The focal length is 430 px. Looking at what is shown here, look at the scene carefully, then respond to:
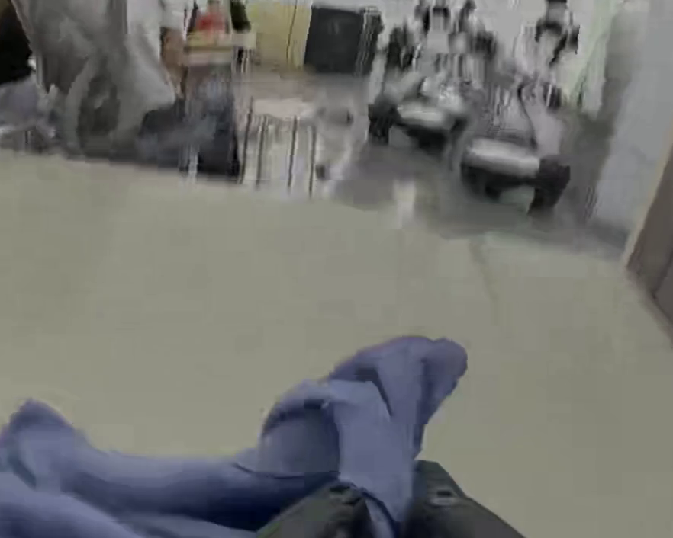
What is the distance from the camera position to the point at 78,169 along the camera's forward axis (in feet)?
3.050

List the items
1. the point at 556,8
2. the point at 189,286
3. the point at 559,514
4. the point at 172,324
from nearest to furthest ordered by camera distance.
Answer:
the point at 559,514 < the point at 172,324 < the point at 189,286 < the point at 556,8

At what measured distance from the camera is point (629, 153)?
230.8 centimetres

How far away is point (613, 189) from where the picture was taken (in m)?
2.454

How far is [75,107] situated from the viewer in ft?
3.475

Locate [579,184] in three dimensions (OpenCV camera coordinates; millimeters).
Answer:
(1792, -646, 2852)

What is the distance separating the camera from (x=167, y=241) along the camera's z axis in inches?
27.15

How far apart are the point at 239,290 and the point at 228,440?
25.2 cm

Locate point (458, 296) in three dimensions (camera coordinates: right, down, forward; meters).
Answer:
(0.191, 0.043, 0.666)

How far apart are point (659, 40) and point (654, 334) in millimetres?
2442

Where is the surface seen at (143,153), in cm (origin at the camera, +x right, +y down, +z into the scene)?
(-59.7, -35.0, 123.5)

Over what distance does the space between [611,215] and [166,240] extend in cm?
283.3

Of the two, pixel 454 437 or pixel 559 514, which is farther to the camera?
pixel 454 437

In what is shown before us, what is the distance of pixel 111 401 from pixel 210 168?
1365 mm

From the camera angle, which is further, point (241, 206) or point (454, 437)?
point (241, 206)

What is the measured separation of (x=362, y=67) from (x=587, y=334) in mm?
6699

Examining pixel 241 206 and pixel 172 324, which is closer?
pixel 172 324

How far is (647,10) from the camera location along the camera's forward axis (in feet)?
6.311

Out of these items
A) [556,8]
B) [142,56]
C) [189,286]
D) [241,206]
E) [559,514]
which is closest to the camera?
[559,514]

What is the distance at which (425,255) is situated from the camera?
0.774m

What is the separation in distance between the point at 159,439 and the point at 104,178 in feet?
2.387

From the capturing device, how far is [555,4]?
7.000 feet

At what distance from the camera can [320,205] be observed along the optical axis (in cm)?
91.1
